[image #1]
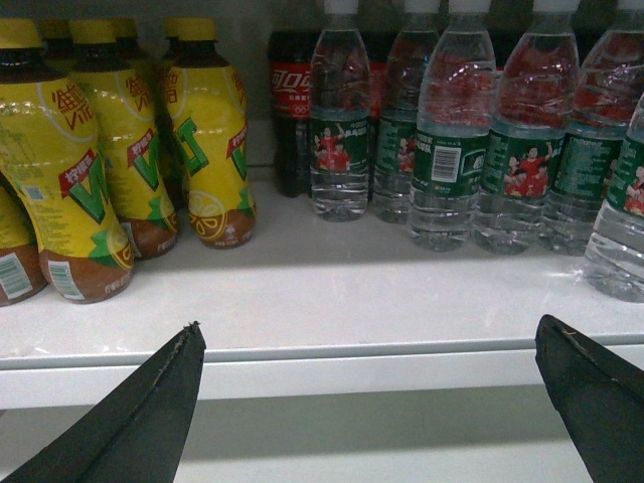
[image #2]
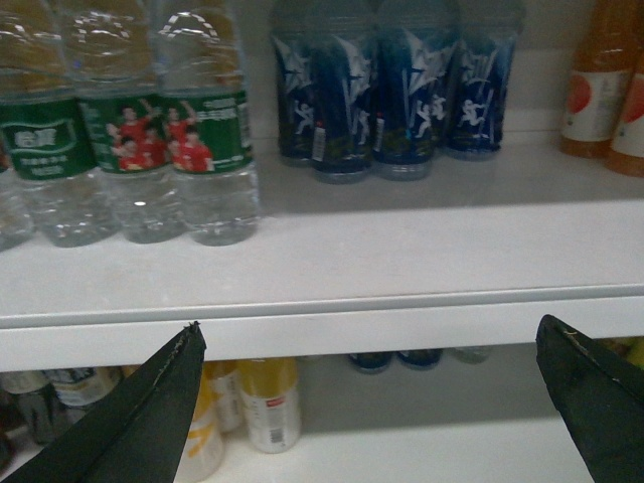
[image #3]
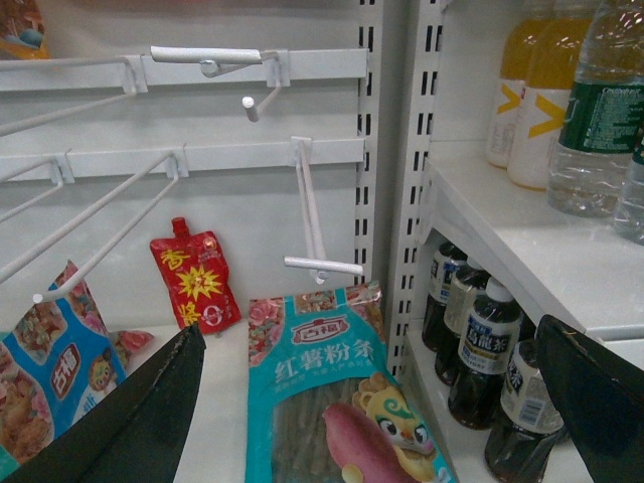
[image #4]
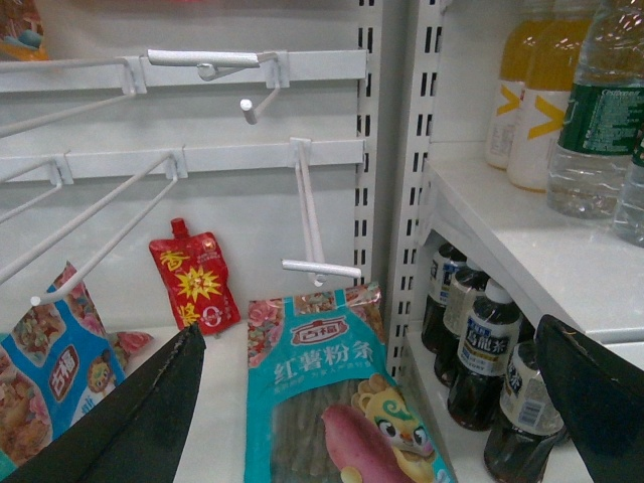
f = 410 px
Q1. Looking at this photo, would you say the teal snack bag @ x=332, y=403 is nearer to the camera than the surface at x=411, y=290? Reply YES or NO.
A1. YES

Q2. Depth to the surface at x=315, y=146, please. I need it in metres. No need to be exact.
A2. approximately 0.49 meters

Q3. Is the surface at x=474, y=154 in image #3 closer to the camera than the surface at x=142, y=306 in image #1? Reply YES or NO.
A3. NO

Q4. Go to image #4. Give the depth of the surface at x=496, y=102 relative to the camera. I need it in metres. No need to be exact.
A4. approximately 0.47 meters

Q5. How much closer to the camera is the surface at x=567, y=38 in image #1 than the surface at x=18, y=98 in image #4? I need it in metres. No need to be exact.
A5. 0.13 meters

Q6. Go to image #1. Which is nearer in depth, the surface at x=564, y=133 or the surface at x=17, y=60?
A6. the surface at x=17, y=60

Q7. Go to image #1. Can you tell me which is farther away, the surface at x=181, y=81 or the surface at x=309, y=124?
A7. the surface at x=309, y=124

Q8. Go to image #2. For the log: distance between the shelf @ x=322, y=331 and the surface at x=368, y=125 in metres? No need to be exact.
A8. approximately 0.26 meters

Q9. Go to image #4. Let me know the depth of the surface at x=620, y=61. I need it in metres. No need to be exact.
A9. approximately 0.31 meters

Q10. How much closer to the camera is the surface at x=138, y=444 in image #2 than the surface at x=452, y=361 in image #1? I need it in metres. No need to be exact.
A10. 0.22 meters

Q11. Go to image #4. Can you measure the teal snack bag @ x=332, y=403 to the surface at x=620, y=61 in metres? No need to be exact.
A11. approximately 0.40 meters

